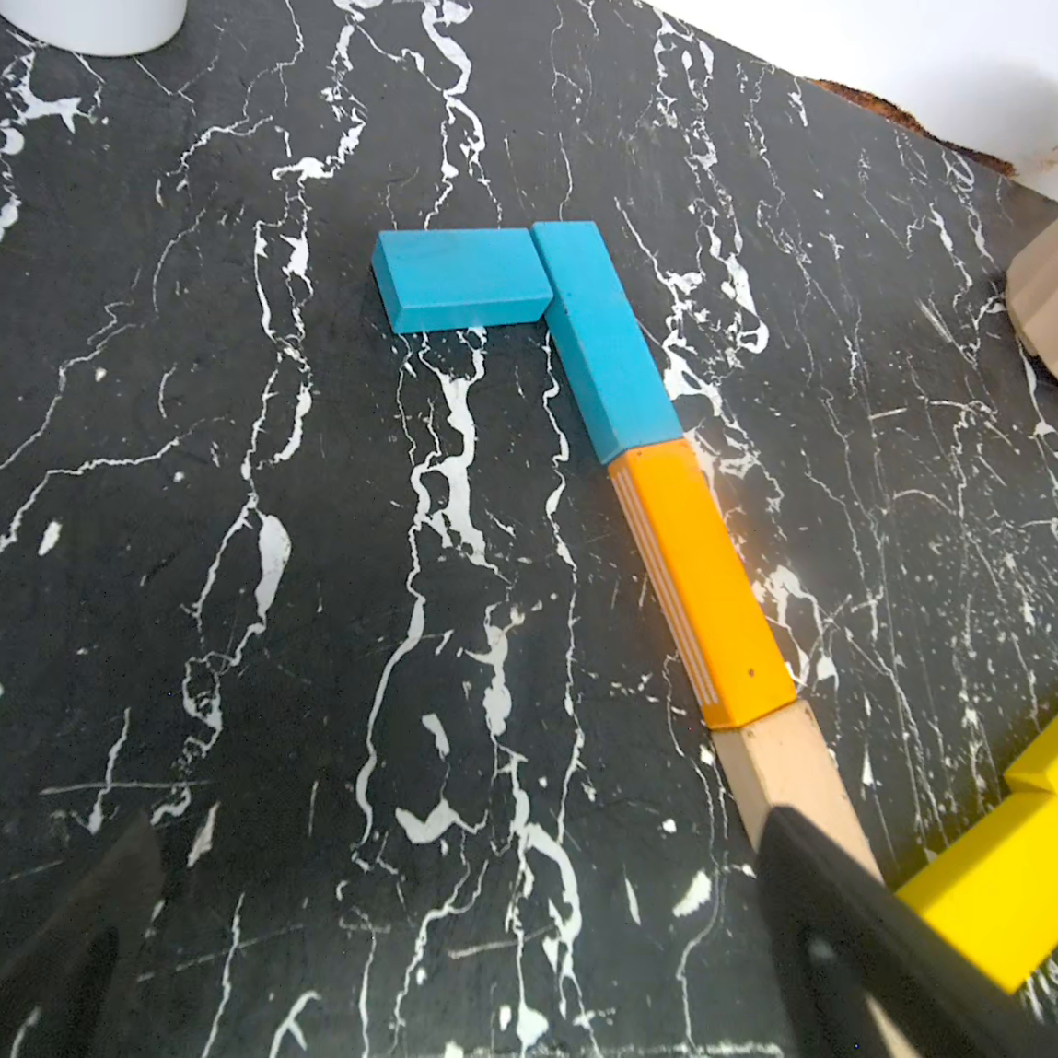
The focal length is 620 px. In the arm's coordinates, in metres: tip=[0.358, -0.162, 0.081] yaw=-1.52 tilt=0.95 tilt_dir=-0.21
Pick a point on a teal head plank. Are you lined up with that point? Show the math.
Teal head plank: pixel (456, 277)
Spot straight below the gripper: (361, 824)
Offset right in the image ≈ 0.018 m
Offset up in the image ≈ 0.157 m
Image right, in the arm's axes = (cos(yaw), sin(yaw)) = (cos(-1.52), sin(-1.52)) = (0.051, -0.999)
Image up, in the arm's axes = (-sin(yaw), cos(yaw)) = (0.999, 0.051)
Move = offset right · image right + offset up · image up = 0.018 · (0.051, -0.999) + 0.157 · (0.999, 0.051) = (0.158, -0.010) m
New position = tip + move = (0.358, -0.162) + (0.158, -0.010) = (0.516, -0.172) m
Distance to move = √(0.158² + (-0.010)²) = 0.158 m
Lined up (within 0.02 m)? 0.158 ≥ 0.02, so no
